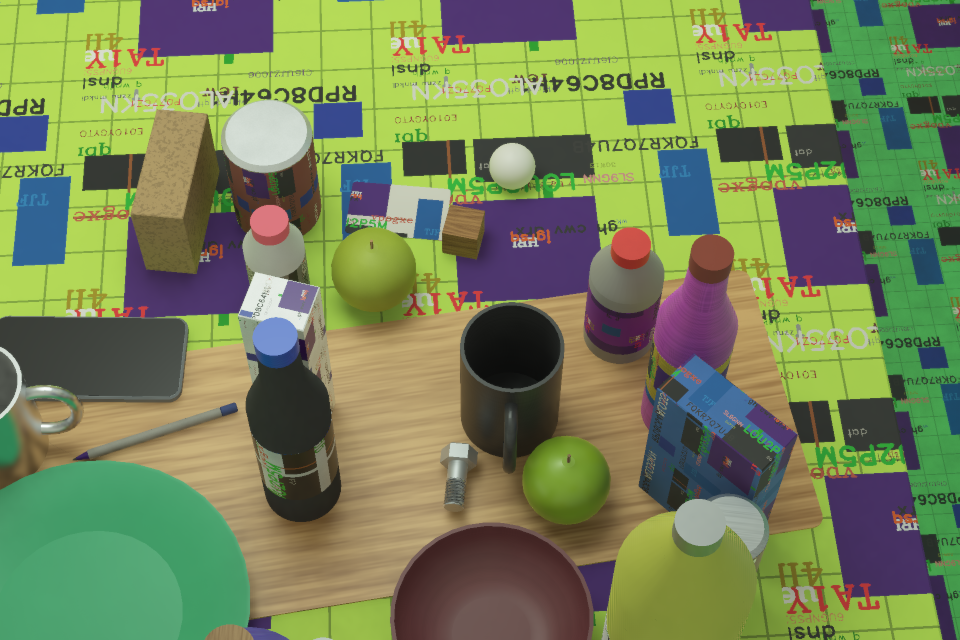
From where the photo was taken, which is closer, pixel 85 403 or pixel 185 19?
pixel 85 403

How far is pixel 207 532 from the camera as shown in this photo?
1.325 meters

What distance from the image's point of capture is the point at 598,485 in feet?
4.291

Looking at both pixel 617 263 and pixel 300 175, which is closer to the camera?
pixel 617 263

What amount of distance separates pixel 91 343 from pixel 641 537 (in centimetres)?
55.7

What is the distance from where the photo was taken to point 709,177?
1.523 m

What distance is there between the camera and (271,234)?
135.5 centimetres

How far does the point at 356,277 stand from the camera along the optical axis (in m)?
1.399

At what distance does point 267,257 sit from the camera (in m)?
1.372

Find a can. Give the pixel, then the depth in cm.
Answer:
(272,162), 139.2 cm

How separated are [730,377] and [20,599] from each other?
58.3cm

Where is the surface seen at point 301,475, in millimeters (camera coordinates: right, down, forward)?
(-131, 114, 1279)

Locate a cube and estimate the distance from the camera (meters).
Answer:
(463, 231), 1.455 meters

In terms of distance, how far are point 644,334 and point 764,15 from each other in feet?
1.297

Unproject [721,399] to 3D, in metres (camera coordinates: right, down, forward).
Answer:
(0.170, 0.056, 1.224)

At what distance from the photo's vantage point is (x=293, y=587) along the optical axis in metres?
1.319

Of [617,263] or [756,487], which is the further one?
[617,263]

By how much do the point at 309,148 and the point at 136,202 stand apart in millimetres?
146

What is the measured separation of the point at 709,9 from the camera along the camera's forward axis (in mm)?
1623
